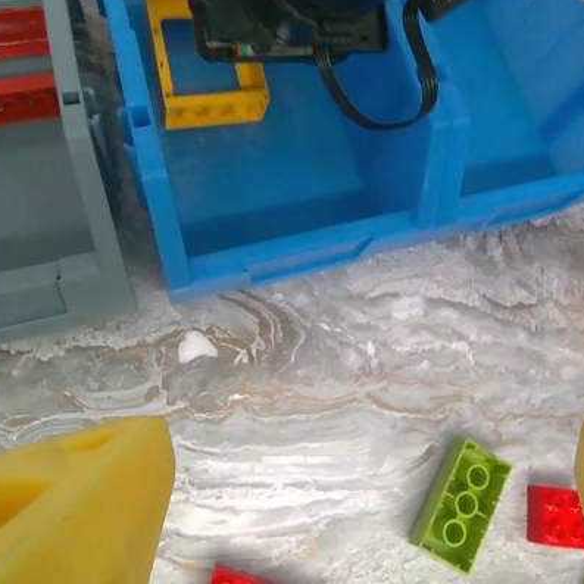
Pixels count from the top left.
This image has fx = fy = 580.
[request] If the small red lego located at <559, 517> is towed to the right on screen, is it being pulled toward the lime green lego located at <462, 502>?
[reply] No.
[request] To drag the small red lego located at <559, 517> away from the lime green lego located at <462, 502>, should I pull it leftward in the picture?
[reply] No.
